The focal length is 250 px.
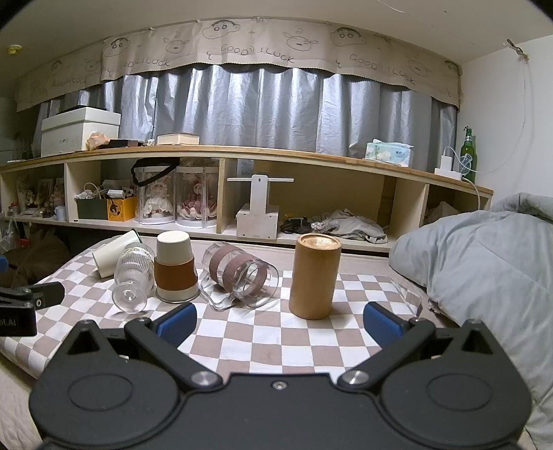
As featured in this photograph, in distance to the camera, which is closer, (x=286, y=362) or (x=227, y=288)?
(x=286, y=362)

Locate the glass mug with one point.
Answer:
[240, 274]

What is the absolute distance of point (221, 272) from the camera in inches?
16.32

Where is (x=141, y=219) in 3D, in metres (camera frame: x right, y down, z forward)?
(-0.531, -0.078, 0.871)

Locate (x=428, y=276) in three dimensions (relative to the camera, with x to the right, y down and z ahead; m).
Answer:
(0.394, 0.097, 0.603)

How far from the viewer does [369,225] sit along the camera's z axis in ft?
3.02

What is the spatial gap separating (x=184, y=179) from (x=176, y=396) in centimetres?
93.5

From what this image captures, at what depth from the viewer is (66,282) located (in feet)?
1.22

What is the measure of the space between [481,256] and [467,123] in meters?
0.86

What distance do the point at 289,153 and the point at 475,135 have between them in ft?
2.94

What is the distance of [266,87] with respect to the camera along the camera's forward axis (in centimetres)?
96.8

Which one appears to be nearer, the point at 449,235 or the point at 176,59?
the point at 449,235

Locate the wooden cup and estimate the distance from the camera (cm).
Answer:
[314, 274], 36.8 cm

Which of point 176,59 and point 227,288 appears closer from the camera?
point 227,288

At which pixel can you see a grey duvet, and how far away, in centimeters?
[484, 263], 43.3 centimeters

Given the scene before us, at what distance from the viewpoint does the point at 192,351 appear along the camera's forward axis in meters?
0.30

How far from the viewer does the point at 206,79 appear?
93.4 centimetres

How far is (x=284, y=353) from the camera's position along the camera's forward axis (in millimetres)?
314

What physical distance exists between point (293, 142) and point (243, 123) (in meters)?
0.23

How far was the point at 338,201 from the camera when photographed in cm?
104.7
